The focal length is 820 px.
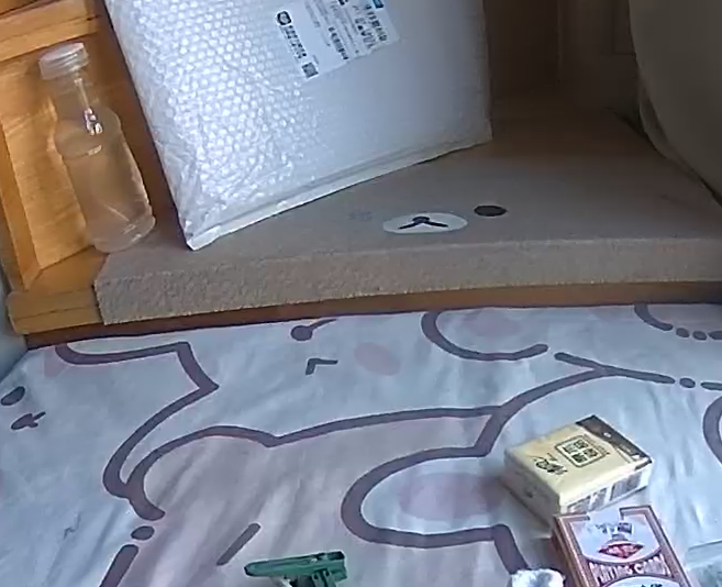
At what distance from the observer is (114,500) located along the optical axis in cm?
49.2

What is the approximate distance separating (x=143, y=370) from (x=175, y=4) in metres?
0.32

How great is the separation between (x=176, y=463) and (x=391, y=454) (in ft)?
0.47

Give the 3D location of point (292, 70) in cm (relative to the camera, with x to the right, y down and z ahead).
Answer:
(-6.0, -20.7, 73.0)

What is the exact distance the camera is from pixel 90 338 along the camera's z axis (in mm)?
681

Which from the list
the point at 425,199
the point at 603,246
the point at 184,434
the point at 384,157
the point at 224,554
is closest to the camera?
the point at 224,554

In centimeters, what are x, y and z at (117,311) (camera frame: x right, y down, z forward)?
(-20.2, 0.8, 66.7)

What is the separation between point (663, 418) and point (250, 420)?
0.28 metres

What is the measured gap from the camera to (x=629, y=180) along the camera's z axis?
2.554 ft

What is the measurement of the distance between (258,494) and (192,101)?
1.171ft

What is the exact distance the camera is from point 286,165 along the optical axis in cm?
73.6

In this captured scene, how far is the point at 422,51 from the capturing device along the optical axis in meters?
0.82

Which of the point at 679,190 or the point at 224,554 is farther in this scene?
the point at 679,190

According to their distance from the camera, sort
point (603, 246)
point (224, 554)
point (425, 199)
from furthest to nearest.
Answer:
1. point (425, 199)
2. point (603, 246)
3. point (224, 554)

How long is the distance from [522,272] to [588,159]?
242 mm

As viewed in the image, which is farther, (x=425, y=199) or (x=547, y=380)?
(x=425, y=199)

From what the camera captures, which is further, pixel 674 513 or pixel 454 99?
pixel 454 99

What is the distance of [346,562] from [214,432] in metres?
0.16

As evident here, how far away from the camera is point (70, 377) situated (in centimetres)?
63.9

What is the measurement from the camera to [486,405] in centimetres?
55.6

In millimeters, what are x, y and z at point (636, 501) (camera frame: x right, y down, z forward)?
(165, 118, 458)

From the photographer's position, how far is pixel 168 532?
0.46 meters

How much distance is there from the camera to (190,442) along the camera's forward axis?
542 mm
